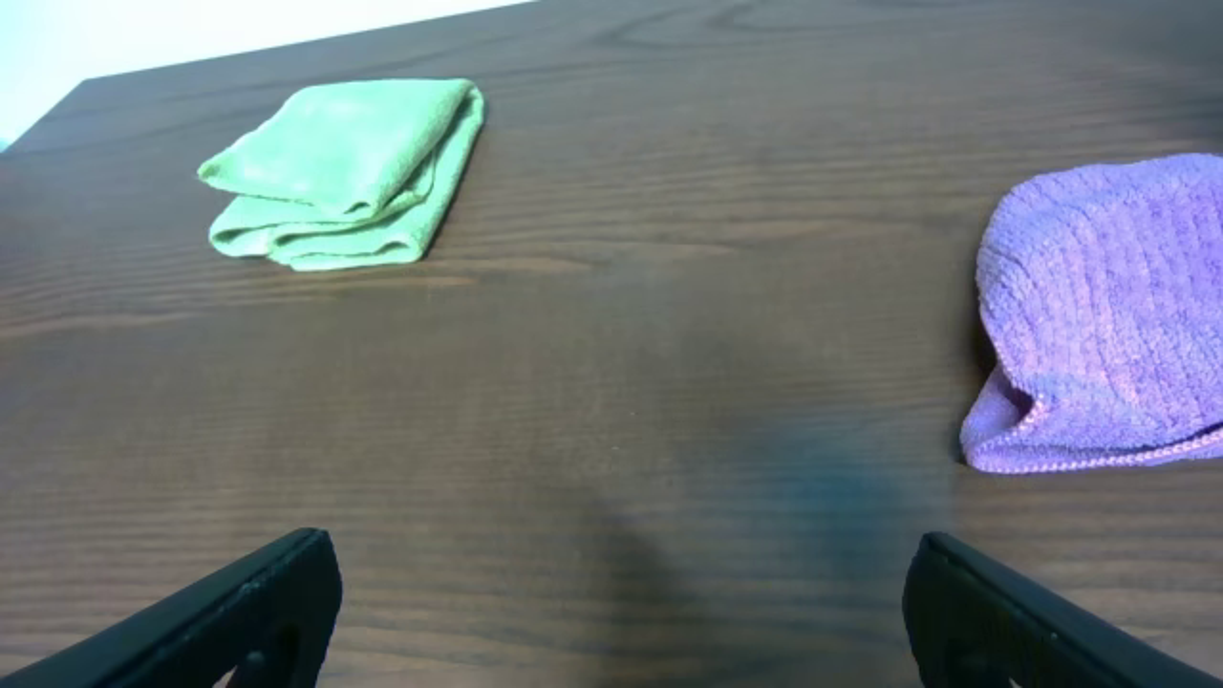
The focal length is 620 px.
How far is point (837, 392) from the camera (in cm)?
24.3
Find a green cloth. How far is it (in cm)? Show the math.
Pixel: (341, 174)
Opposite edges: (213, 185), (463, 166)
Size in pixels = sqrt((463 - 213)**2 + (185 - 166)**2) = 251 px
Real size ~ 14.6 cm
Distance from the camera = focal length * real size / size in pixels = 620 * 14.6 / 251 = 36.1 cm
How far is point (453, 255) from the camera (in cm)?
33.4
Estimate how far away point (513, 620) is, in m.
0.209
